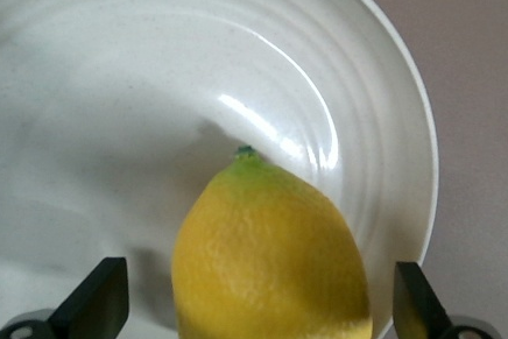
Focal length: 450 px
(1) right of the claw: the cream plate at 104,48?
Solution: no
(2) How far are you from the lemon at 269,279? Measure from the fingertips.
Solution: My estimate: 0.048 meters.
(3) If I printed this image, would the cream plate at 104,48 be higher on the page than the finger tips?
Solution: Yes.
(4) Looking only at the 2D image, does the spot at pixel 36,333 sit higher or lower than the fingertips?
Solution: In the 2D image, the spot at pixel 36,333 appears lower than the fingertips.
